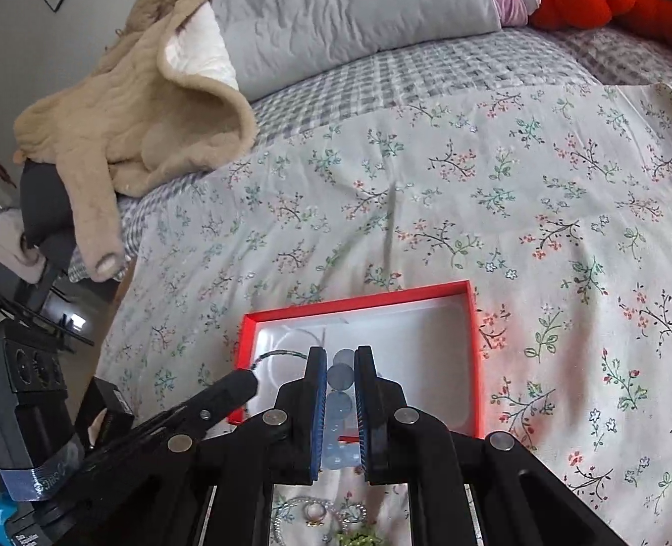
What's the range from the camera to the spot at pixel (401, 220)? Approx. 30.6 centimetres.
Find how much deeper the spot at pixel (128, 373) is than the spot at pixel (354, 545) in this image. Approx. 22.1 centimetres.
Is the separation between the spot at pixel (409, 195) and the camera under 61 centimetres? Yes.
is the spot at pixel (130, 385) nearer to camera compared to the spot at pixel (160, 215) Yes.
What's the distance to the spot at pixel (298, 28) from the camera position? Approx. 49.5 centimetres.
